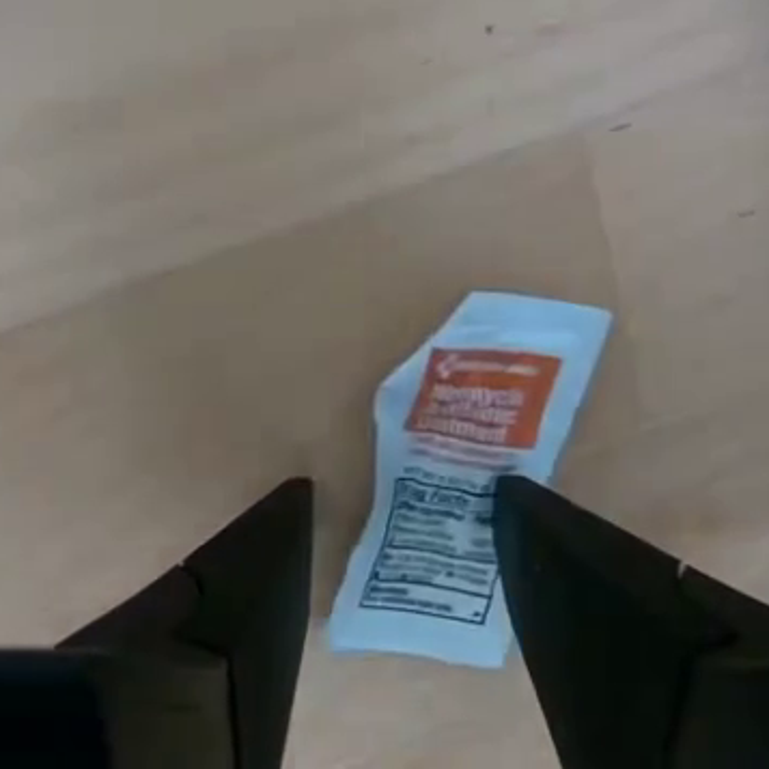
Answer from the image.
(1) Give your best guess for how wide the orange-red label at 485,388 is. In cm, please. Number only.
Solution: 1.9
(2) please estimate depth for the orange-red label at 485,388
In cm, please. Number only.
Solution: 10.4
